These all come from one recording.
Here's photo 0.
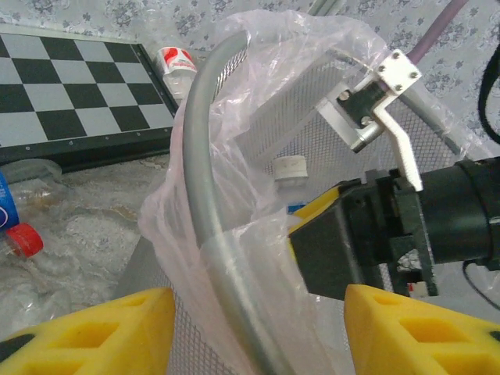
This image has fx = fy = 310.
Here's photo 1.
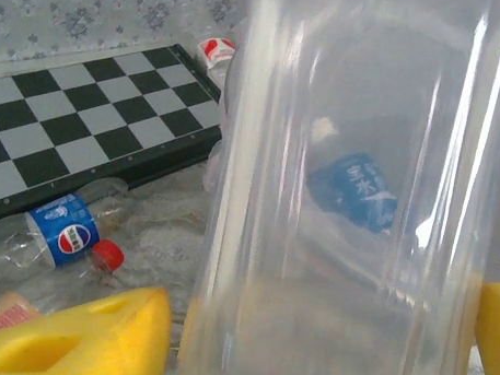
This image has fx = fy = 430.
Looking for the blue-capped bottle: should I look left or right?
Left.
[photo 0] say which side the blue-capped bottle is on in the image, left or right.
Left.
